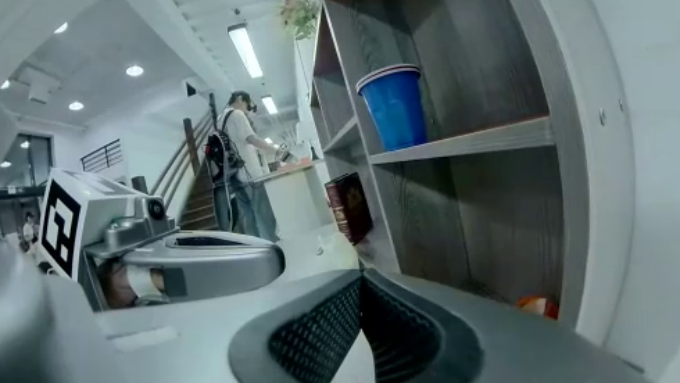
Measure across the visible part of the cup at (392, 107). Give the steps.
Physical size: about 5.6 cm
Edge pixels: (370, 113), (421, 101)
Size in pixels = sqrt((421 - 370)^2 + (113 - 101)^2) = 52 px
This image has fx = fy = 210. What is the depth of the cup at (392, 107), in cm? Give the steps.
Distance = focal length * physical size / size in pixels = 210 * 5.6 / 52 = 22.6 cm
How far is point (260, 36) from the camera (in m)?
2.24
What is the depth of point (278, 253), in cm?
12.1
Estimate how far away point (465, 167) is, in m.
0.31
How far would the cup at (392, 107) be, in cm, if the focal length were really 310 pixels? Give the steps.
Distance = focal length * physical size / size in pixels = 310 * 5.6 / 52 = 33.4 cm
